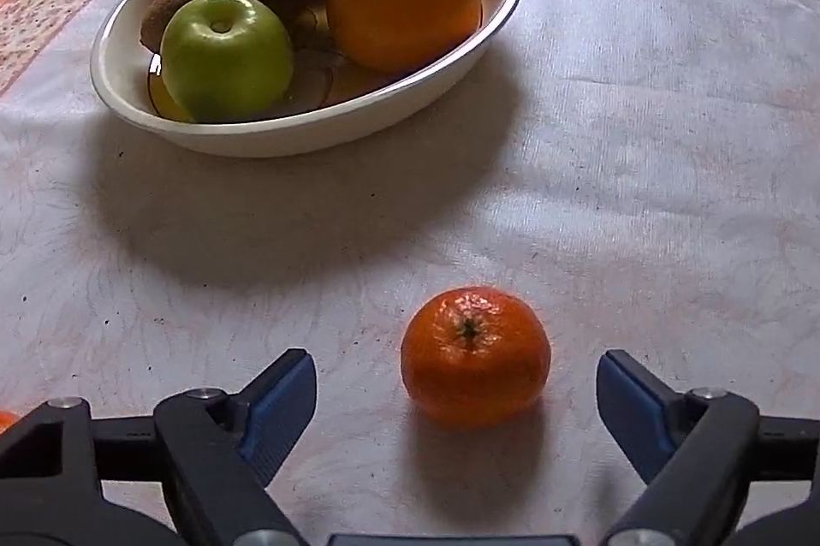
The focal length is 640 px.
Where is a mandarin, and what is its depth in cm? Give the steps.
Position in the image: (477, 350)
Opposite edges: (404, 384), (543, 328)
Size in the image = sqrt((543 - 404)^2 + (384 - 328)^2) = 150 px
Real size ≈ 3.8 cm
Distance = focal length * real size / size in the image = 640 * 3.8 / 150 = 16.2 cm
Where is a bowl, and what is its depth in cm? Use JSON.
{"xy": [121, 61], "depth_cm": 26.3}
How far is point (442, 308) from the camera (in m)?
0.165
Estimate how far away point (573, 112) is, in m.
0.249
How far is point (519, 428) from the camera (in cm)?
16.9
